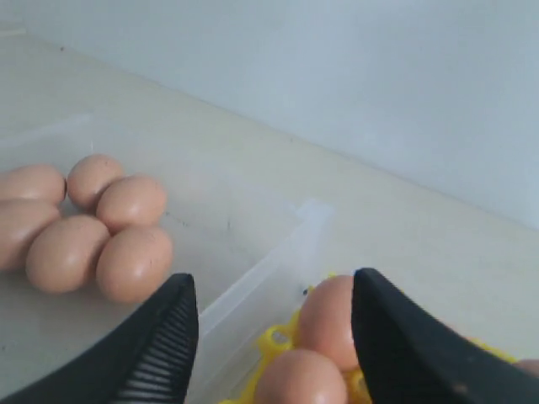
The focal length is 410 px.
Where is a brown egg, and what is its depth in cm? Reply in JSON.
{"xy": [301, 376], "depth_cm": 17.5}
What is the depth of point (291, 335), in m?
0.223
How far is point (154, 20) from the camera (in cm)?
57.7
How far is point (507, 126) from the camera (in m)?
0.397
